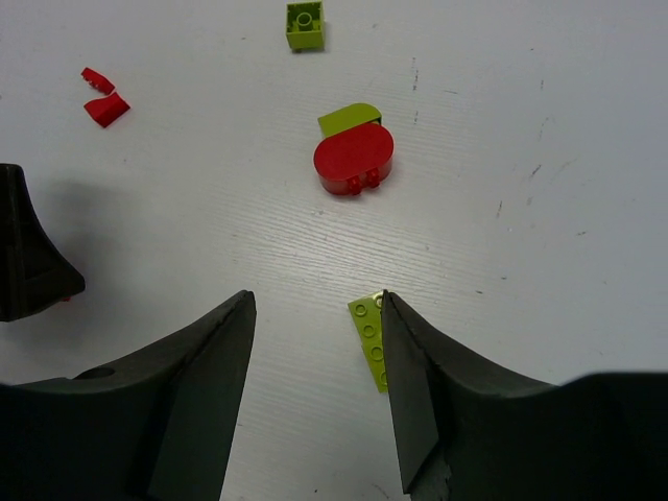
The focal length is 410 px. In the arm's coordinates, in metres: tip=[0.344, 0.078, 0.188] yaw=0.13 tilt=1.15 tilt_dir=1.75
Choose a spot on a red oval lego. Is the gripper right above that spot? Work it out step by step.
Red oval lego: pixel (353, 159)
Going straight down, the gripper lands at: (350, 335)
Offset right in the picture ≈ 0.005 m
Offset up in the picture ≈ 0.130 m
Picture right, in the arm's axes = (cos(yaw), sin(yaw)) = (cos(0.13), sin(0.13)) = (0.992, 0.130)
Picture up, in the arm's axes = (-sin(yaw), cos(yaw)) = (-0.130, 0.992)
Move = offset right × picture right + offset up × picture up = 0.005 × (0.992, 0.130) + 0.130 × (-0.130, 0.992) = (-0.012, 0.130) m
New position = tip + move = (0.344, 0.078) + (-0.012, 0.130) = (0.332, 0.208) m
Distance to move = √((-0.012)² + 0.130²) = 0.131 m
Lined up (within 0.02 m)? 0.131 ≥ 0.02, so no
